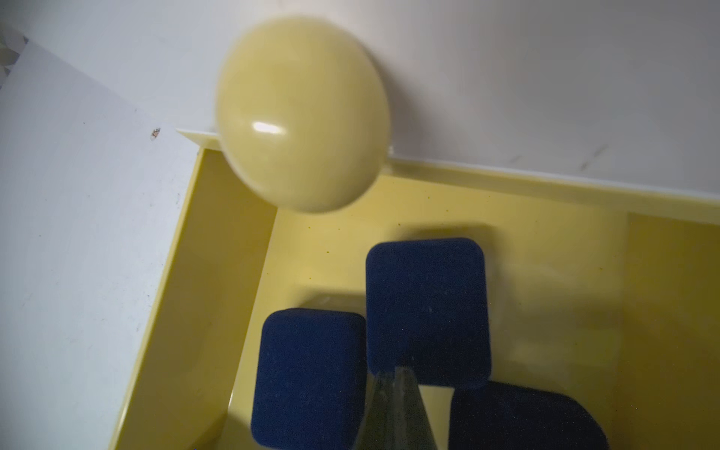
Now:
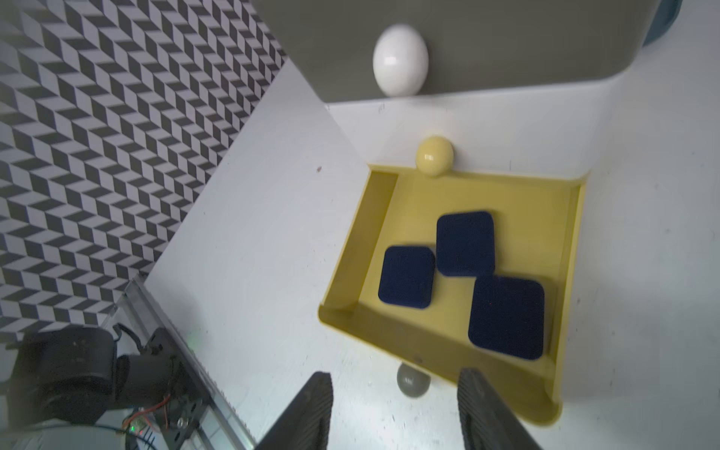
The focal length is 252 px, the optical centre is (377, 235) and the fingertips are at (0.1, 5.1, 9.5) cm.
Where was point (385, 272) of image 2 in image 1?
[262, 379]
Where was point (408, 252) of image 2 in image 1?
[310, 330]
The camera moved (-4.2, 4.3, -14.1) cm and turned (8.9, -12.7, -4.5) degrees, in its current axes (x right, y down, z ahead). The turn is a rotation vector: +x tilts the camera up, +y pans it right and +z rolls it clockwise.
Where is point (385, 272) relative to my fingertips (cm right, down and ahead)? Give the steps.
Same point in image 1: (262, 379)
Lens distortion: small
Corrected for the turn = (262, 379) rotated by (-8.9, 12.7, 4.5) degrees = (304, 414)
Parallax in y = 414 - 272 = 142 px
Pixels from centre = 414 - 235 = 179 px
Depth = (focal length * move down - pixels from centre * move ahead) / parallax = (252 * 4.3 - 179 * (-14.1)) / 142 = (1083.6 - (-2523.9)) / 142 = 3607.5 / 142 = 25.4 cm
Right of the camera: about 0.8 cm
Down from the camera: about 3.5 cm
Offset = (right, down, depth) - fingertips = (0.8, 3.5, 25.4) - (0.1, 5.1, 9.5) = (0.7, -1.6, 15.9) cm
Between the fingers? no
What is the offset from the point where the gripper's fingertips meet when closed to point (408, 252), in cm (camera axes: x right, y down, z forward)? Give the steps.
Same point in image 1: (310, 330)
Lens distortion: small
Corrected for the turn = (310, 330) rotated by (-8.9, 12.7, 4.5) degrees = (356, 370)
Parallax in y = 370 - 252 = 118 px
Pixels from centre = 370 - 235 = 135 px
Depth = (focal length * move down - pixels from centre * move ahead) / parallax = (252 * 4.3 - 135 * (-14.1)) / 118 = (1083.6 - (-1903.5)) / 118 = 2987.1 / 118 = 25.3 cm
Right of the camera = (x - centre x) * depth / focal length = (408 - 377) * 25.3 / 252 = 3.1 cm
Down from the camera = (y - centre y) * depth / focal length = (252 - 235) * 25.3 / 252 = 1.7 cm
Offset = (right, down, depth) - fingertips = (3.1, 1.7, 25.3) - (0.1, 5.1, 9.5) = (3.0, -3.4, 15.8) cm
Between the fingers? no
